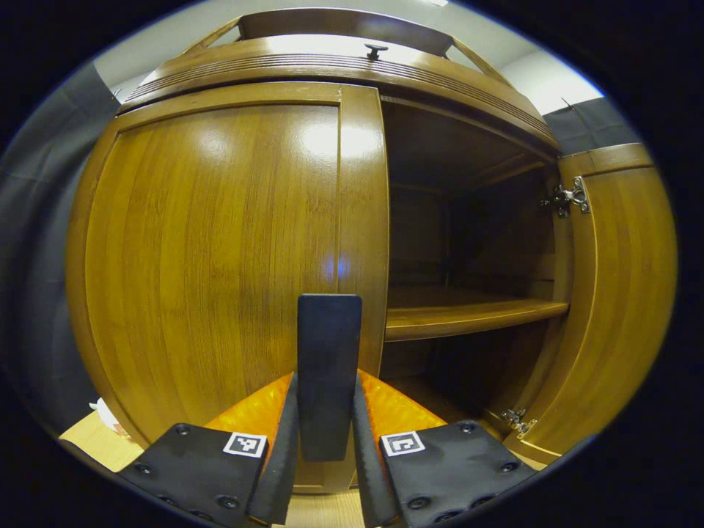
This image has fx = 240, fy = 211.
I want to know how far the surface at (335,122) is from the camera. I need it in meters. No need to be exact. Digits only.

0.14

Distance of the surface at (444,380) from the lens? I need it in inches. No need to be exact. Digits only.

18

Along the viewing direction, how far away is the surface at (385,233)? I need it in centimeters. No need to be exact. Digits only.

15

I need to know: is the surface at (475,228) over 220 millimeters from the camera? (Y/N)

Y

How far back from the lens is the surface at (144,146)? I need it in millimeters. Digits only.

108

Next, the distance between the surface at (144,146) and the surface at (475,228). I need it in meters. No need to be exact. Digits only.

0.52

